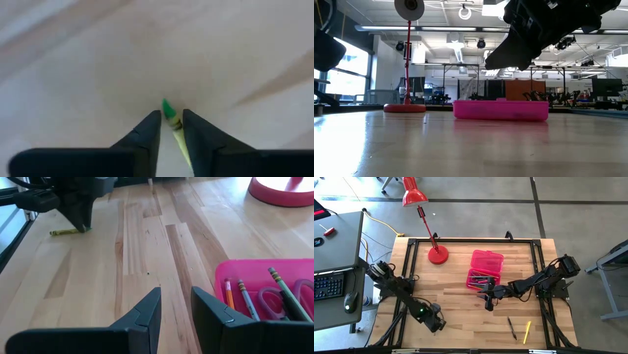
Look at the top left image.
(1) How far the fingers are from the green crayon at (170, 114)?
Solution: Approximately 0.010 metres.
